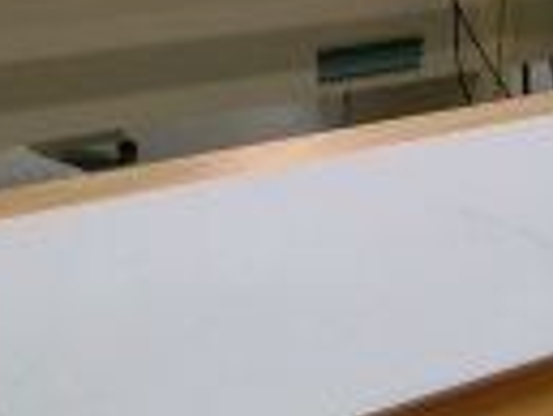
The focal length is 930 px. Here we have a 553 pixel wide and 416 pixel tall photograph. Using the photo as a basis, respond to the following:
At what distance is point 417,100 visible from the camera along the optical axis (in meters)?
1.81

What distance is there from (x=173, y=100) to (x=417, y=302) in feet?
3.98

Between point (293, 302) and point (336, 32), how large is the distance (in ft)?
4.19

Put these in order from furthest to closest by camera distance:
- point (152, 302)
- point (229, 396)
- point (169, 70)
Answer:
point (169, 70) > point (152, 302) > point (229, 396)

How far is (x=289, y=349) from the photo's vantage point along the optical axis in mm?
307

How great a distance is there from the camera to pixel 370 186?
0.44 m

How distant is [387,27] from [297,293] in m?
1.32

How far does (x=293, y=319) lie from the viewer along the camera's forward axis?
32.5 centimetres

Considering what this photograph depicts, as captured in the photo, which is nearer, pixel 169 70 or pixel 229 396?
pixel 229 396

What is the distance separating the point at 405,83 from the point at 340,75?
26.2 cm

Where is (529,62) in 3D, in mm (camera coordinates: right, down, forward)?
(469, -269, 1718)

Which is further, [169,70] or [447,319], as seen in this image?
[169,70]

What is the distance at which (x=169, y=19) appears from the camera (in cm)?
145.0

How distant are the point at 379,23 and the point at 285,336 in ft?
4.39

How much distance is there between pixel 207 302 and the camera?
1.115 feet

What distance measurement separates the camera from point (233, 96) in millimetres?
1544

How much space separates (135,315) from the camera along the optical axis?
333 mm

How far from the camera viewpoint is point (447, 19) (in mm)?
1635

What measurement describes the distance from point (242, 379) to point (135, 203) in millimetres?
160

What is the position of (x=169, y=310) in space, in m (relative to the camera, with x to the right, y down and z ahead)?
(-0.038, 0.037, 0.334)

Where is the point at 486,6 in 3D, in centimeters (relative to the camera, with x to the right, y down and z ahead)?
(37.1, -35.4, 164.4)

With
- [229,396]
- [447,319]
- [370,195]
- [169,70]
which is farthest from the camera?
[169,70]
